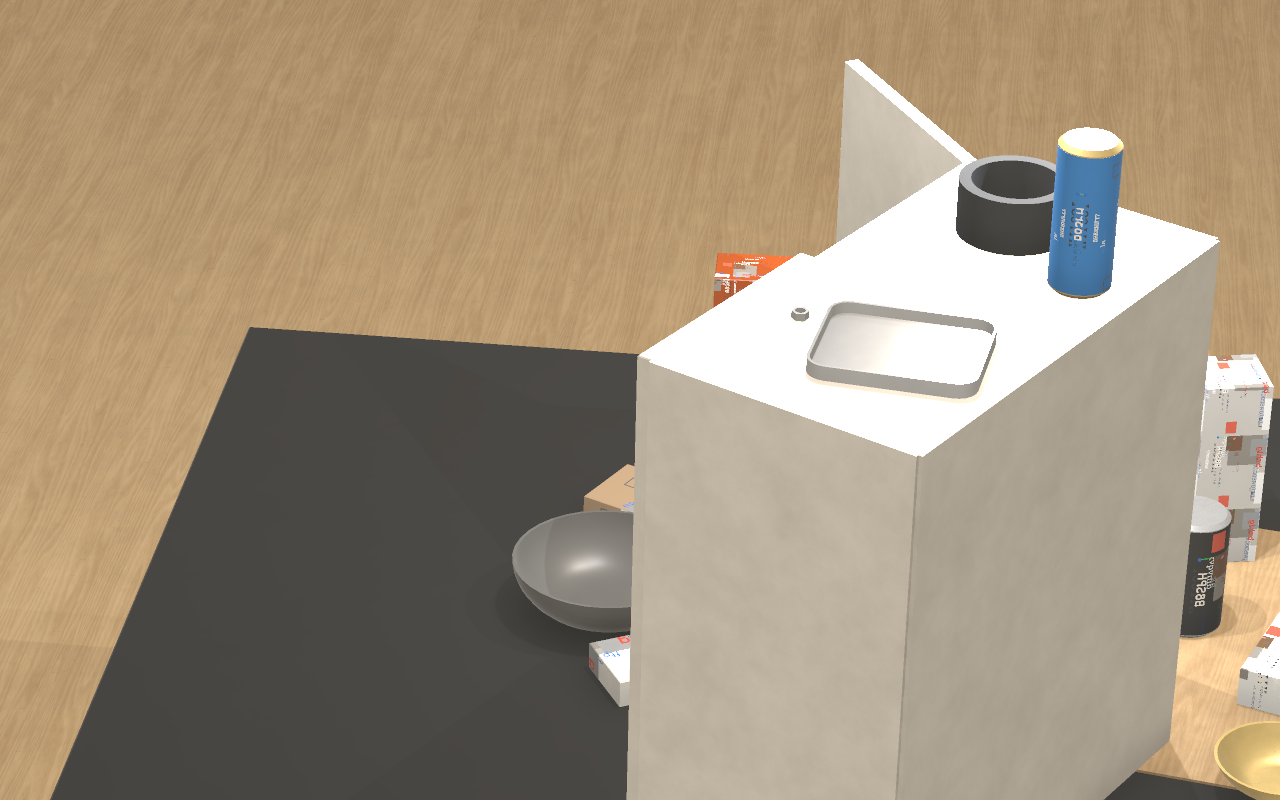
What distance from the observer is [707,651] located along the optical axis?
10.785ft

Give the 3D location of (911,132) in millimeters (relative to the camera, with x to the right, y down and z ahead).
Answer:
(244, -241, 3633)

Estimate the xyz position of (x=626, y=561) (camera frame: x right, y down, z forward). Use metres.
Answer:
(-0.013, 0.156, 3.894)

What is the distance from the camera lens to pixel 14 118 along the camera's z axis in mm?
6415

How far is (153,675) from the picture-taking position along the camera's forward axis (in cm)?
372.4

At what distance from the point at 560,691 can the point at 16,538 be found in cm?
171.8

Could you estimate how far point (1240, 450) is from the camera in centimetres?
388.2

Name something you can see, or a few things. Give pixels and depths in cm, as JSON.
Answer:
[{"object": "box", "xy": [1235, 445], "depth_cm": 387.8}, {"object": "bowl", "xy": [580, 569], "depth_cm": 388.7}]

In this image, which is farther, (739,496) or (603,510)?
(603,510)

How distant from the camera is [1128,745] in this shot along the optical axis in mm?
3584

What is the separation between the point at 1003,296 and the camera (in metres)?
3.319

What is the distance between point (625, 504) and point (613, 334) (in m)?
1.850

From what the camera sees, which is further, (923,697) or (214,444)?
(214,444)

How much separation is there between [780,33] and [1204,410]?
3.009 meters

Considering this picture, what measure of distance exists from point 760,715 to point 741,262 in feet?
2.468

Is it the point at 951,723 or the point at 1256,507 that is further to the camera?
the point at 1256,507

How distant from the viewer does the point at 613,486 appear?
3998 mm

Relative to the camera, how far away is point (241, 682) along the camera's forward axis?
3717mm
